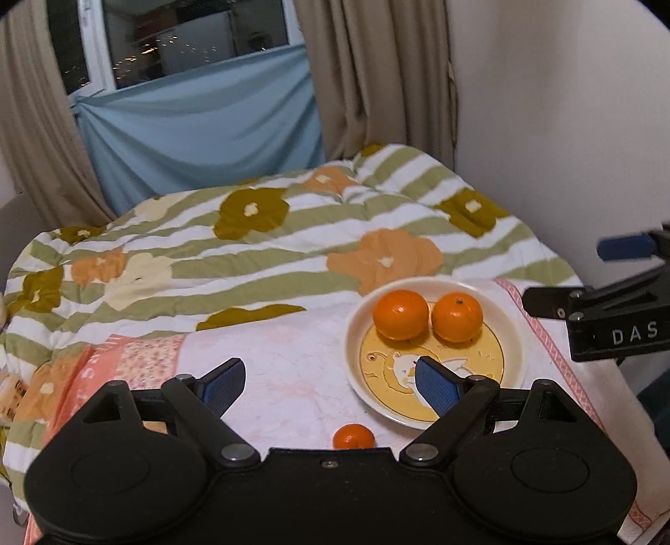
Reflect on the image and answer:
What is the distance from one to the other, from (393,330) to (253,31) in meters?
1.456

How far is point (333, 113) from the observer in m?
1.131

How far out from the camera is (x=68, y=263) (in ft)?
2.680

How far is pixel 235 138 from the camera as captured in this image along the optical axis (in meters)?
1.292

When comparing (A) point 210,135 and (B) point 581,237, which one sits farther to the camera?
(A) point 210,135

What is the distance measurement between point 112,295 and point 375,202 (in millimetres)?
839

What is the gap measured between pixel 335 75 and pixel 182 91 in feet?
2.277

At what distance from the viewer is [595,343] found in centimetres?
8.6

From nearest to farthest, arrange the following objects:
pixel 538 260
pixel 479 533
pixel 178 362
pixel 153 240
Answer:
pixel 479 533 < pixel 178 362 < pixel 538 260 < pixel 153 240

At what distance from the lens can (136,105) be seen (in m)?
1.049

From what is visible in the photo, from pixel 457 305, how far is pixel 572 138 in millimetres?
831

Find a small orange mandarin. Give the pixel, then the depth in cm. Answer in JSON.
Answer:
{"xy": [353, 436], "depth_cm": 24.3}

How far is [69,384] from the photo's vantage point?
30.7cm

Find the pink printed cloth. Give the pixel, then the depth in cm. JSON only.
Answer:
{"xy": [292, 356], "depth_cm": 35.3}

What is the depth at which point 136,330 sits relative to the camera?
689mm

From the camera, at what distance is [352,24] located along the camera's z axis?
831mm

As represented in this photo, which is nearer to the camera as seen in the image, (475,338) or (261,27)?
(475,338)

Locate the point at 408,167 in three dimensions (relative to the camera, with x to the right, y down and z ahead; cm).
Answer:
(27.7, -44.6, 103.4)

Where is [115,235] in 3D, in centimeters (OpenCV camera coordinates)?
(-89.1, -23.5, 105.8)
